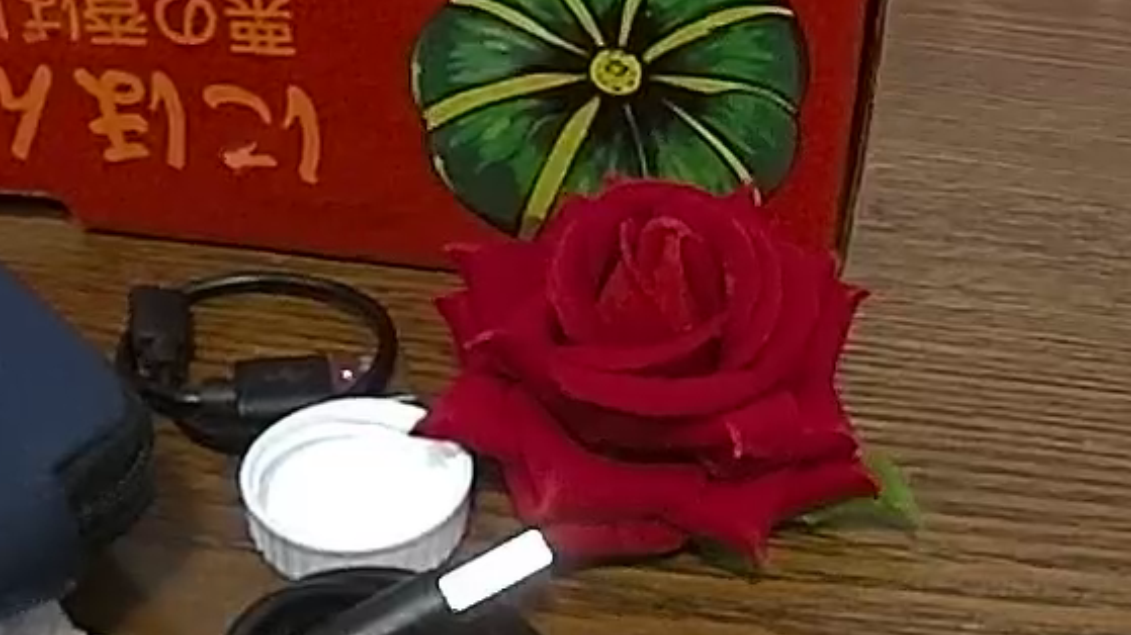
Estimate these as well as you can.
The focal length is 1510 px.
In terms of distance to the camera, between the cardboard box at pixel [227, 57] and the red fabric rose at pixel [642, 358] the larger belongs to the cardboard box.
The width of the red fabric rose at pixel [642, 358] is 5 centimetres.
